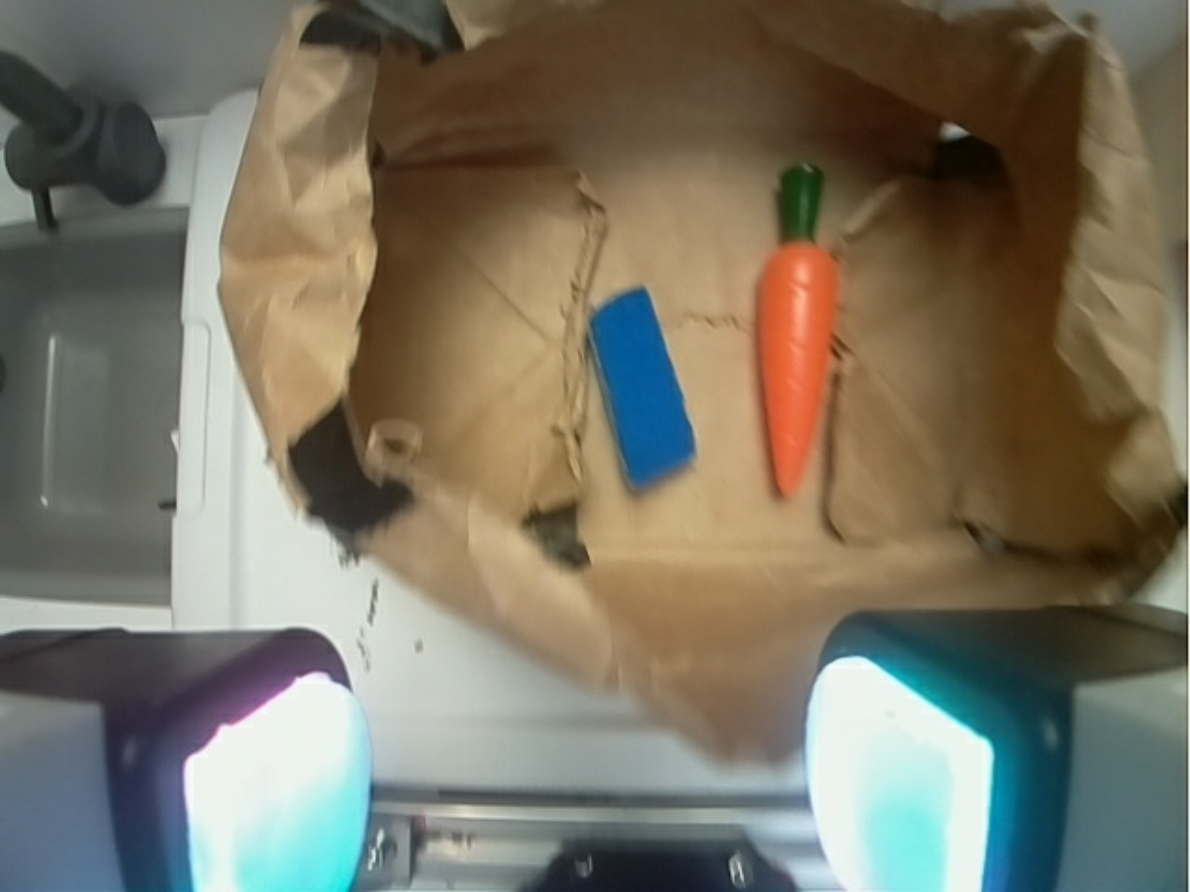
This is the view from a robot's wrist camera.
Operator: Is the horizontal gap from the carrot to the right edge bigger than half the image width?
Robot: no
Operator: In a vertically flipped version of this photo, is the bag at column 1042, row 223 on the left or right?
Robot: right
